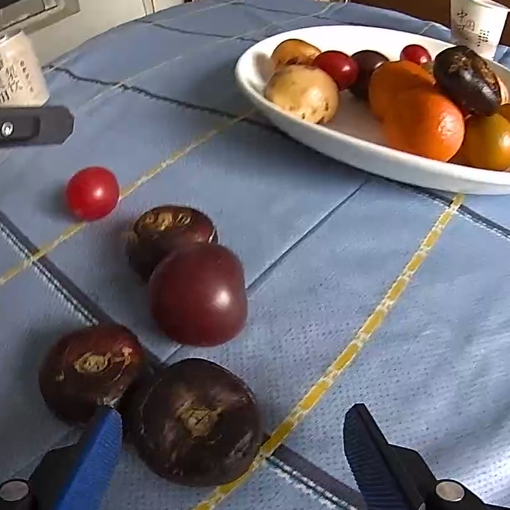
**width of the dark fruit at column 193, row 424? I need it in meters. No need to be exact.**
Approx. 0.04 meters.

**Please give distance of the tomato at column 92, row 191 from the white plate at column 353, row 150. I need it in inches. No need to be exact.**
Approx. 5 inches.

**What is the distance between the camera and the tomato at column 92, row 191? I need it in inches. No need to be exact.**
Approx. 8 inches.

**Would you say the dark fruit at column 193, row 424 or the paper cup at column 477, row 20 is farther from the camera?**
The paper cup.

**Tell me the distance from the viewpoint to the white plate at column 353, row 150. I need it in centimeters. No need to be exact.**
Approx. 18 centimeters.

